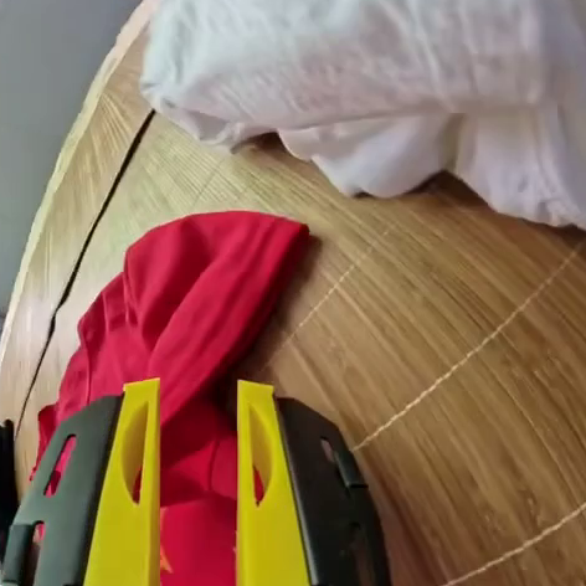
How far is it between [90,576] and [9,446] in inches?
40.82

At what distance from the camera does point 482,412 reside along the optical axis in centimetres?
11.5

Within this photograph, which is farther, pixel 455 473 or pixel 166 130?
pixel 166 130

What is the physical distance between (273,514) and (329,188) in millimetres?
173

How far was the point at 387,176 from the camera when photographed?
0.155 m

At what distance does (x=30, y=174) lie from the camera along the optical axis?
158.0 cm

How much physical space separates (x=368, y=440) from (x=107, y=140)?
2.341ft

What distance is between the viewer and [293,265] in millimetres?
198

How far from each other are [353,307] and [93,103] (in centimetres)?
115.3

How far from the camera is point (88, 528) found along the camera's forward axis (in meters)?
0.051

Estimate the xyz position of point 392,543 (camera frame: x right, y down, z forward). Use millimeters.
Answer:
(46, 94, 114)

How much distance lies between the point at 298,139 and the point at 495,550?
18.3cm

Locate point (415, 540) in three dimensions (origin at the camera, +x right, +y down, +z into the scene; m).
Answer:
(0.054, 0.089, 0.109)

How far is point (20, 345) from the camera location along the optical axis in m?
0.839

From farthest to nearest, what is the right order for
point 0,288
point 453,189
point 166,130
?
point 0,288, point 166,130, point 453,189

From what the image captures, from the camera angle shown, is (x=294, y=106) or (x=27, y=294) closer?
(x=294, y=106)

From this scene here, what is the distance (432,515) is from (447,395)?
0.150 ft

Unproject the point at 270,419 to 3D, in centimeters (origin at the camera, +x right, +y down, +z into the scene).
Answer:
(-0.6, 3.6, 9.5)

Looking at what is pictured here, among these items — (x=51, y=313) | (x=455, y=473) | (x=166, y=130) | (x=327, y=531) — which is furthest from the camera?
(x=51, y=313)

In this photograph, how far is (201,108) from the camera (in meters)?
0.148

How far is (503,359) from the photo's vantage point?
117 mm

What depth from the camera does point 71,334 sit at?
46.1 cm

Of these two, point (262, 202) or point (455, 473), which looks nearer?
point (455, 473)
